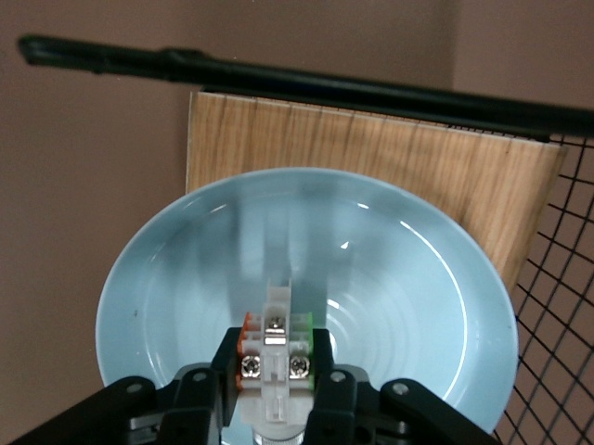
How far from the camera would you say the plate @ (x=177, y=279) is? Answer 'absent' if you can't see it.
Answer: 16 cm
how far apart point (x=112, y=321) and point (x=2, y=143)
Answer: 26 cm
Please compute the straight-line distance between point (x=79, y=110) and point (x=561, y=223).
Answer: 42 cm
